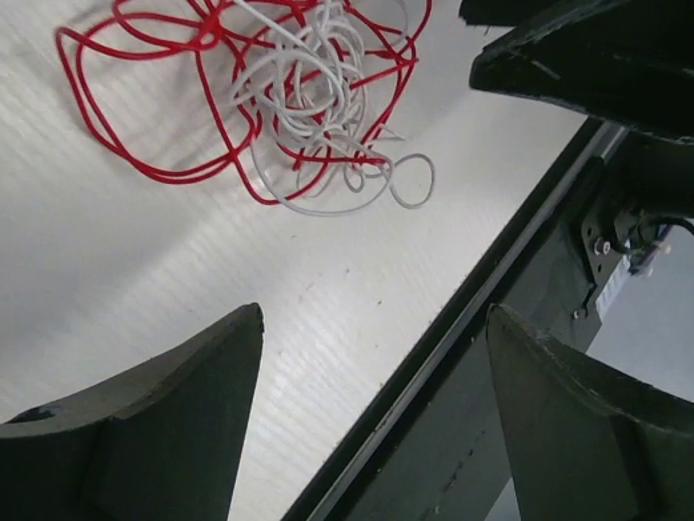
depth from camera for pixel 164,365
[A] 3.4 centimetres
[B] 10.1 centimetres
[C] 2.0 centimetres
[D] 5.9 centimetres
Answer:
B
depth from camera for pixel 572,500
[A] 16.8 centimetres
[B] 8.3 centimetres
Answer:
B
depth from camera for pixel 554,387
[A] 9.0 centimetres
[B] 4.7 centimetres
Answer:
A
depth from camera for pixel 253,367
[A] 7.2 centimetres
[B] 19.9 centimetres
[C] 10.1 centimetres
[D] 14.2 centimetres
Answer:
D
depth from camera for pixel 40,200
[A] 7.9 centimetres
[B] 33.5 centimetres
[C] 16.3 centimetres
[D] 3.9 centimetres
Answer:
C
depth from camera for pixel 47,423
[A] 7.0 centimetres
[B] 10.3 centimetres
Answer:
A
